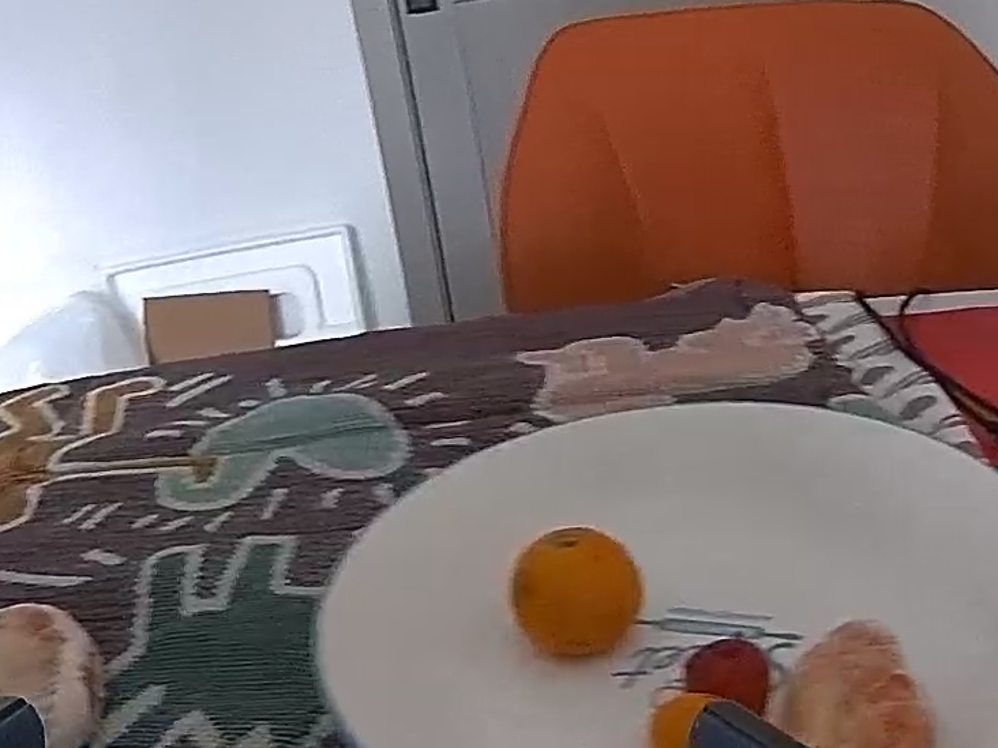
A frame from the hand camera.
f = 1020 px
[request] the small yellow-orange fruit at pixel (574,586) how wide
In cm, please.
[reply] 3.7 centimetres
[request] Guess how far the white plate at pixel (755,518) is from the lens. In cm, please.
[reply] 31.2 centimetres
